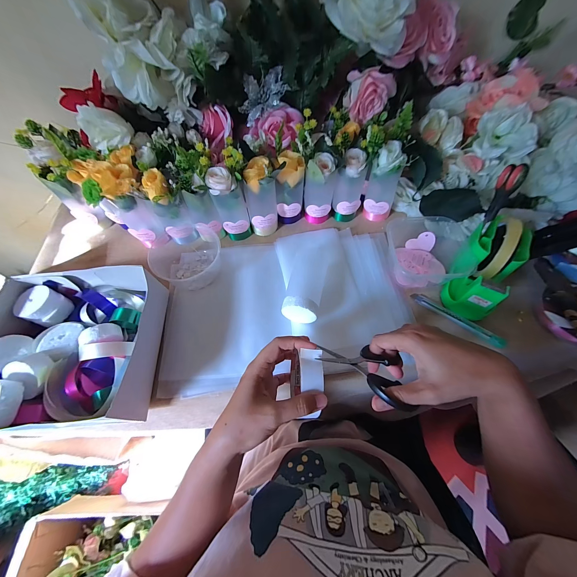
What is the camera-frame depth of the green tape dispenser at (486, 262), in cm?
37.0
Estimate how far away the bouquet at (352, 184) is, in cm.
45.3
